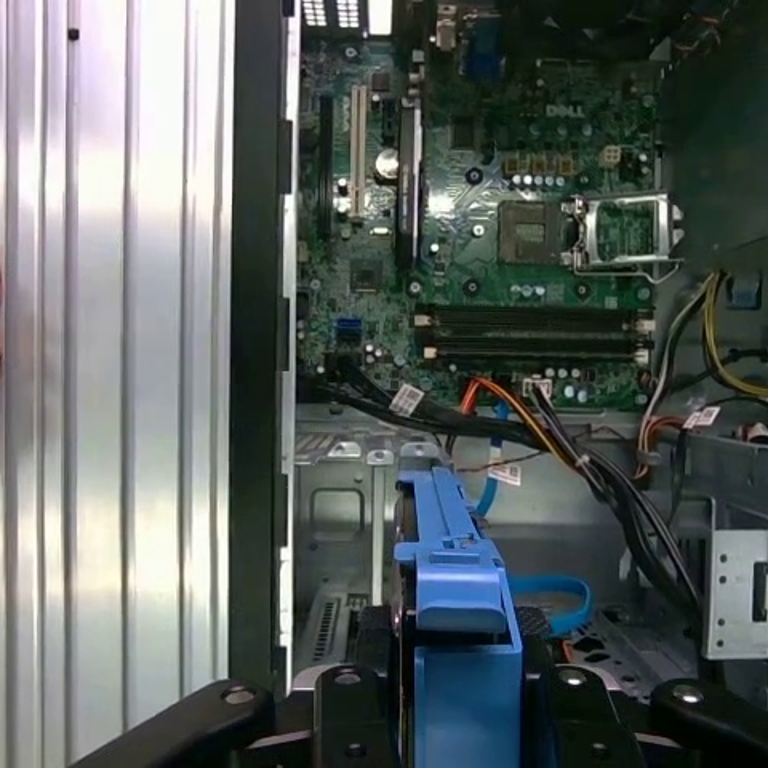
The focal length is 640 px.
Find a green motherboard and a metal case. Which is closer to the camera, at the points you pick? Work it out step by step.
Green motherboard: pixel (495, 296), depth ≈ 43.1 cm
Metal case: pixel (760, 103), depth ≈ 32.7 cm
Depths: 32.7 < 43.1
Closer to the camera: metal case
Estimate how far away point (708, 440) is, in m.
0.35
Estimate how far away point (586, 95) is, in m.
0.43
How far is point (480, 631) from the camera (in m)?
0.13
